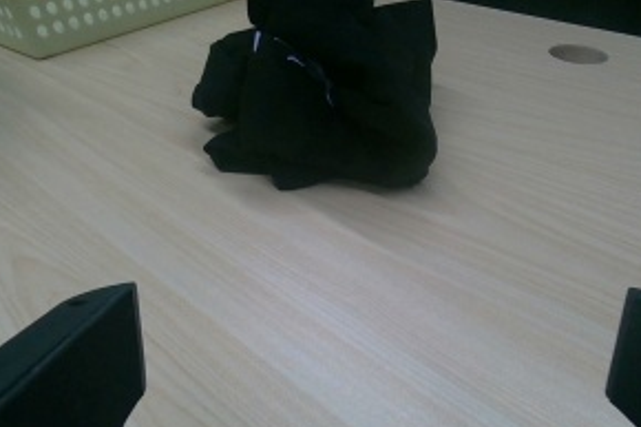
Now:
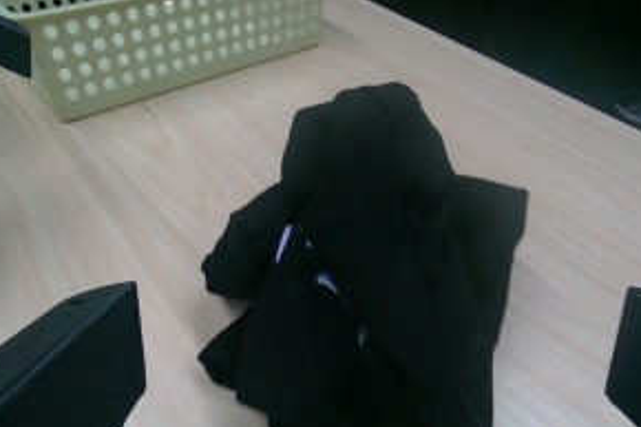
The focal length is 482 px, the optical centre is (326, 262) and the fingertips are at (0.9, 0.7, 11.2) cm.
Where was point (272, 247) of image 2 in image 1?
[249, 48]
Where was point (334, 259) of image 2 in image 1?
[302, 34]
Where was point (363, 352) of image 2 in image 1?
[333, 105]
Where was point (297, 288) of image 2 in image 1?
[275, 65]
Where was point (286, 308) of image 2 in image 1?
[268, 78]
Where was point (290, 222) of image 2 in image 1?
[258, 30]
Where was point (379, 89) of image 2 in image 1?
out of view
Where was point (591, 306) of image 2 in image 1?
[500, 100]
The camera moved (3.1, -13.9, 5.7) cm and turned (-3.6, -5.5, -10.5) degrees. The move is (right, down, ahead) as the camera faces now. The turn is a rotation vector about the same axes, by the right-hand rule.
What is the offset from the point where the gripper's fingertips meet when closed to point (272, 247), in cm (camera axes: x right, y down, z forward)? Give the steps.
In image 1: (249, 48)
Lens distortion: small
With the camera's turn undone = (249, 48) rotated by (3.6, 5.5, 10.5) degrees = (338, 6)
Parallax in y = 6 - 247 = -241 px
Pixels from centre = 6 - 262 = -256 px
Depth = (focal length * move down - pixels from centre * move ahead) / parallax = (482 * (-13.9) - (-256) * 5.7) / (-241) = (-6699.8 - (-1459.2)) / (-241) = -5240.6 / (-241) = 21.7 cm
Right of the camera = (x - centre x) * depth / focal length = (272 - 326) * 21.7 / 482 = -2.4 cm
Down from the camera = (y - centre y) * depth / focal length = (247 - 262) * 21.7 / 482 = -0.7 cm
Offset = (right, down, depth) - fingertips = (-2.4, -0.7, 21.7) - (0.9, 0.7, 11.2) = (-3.3, -1.4, 10.5) cm
Would closing now pinch that exact spot? no
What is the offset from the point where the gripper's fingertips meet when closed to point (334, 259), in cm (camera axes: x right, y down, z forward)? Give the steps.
In image 1: (302, 34)
Lens distortion: small
With the camera's turn undone = (302, 34) rotated by (3.6, 5.5, 10.5) degrees = (394, -1)
Parallax in y = -1 - 259 = -260 px
Pixels from centre = -1 - 262 = -263 px
Depth = (focal length * move down - pixels from centre * move ahead) / parallax = (482 * (-13.9) - (-263) * 5.7) / (-260) = (-6699.8 - (-1499.1)) / (-260) = -5200.7 / (-260) = 20.0 cm
Right of the camera = (x - centre x) * depth / focal length = (334 - 326) * 20.0 / 482 = 0.3 cm
Down from the camera = (y - centre y) * depth / focal length = (259 - 262) * 20.0 / 482 = -0.1 cm
Offset = (right, down, depth) - fingertips = (0.3, -0.1, 20.0) - (0.9, 0.7, 11.2) = (-0.6, -0.8, 8.8) cm
Would closing now pinch that exact spot? no
